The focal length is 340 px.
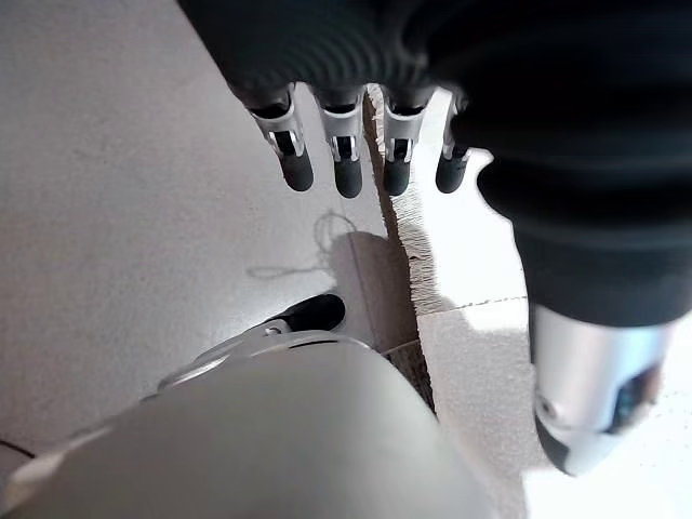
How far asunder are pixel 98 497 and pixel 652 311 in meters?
0.202

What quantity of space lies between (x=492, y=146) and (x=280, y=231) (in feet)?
1.964

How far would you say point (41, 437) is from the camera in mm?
601

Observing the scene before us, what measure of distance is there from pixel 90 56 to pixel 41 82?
101 millimetres

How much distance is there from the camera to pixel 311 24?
65 mm

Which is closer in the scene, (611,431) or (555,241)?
(555,241)

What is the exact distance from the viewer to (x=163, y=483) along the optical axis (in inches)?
5.68

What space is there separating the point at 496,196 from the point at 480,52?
0.088 feet

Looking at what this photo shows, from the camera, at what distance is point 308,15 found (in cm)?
6.9

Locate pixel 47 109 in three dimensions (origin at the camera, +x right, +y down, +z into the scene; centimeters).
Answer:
(-56.4, -31.2, 61.8)

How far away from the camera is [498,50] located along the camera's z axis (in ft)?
0.178

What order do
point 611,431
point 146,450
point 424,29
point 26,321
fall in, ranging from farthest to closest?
point 26,321 > point 146,450 > point 611,431 > point 424,29

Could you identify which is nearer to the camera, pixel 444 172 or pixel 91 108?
pixel 444 172

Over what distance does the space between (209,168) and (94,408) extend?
481 mm

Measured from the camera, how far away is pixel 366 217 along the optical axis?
64.6 cm

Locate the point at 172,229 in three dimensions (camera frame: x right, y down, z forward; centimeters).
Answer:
(-33.3, -9.1, 62.5)

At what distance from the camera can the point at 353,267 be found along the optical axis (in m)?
0.644

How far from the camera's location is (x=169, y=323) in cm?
61.8

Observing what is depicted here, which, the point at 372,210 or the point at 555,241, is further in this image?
the point at 372,210

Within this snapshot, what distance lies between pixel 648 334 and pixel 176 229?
0.682 m

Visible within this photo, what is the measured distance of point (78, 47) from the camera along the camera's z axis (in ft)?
2.049

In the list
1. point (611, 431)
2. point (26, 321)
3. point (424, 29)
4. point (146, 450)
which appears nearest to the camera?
point (424, 29)

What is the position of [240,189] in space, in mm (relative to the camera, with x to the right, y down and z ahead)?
(-211, -167, 633)
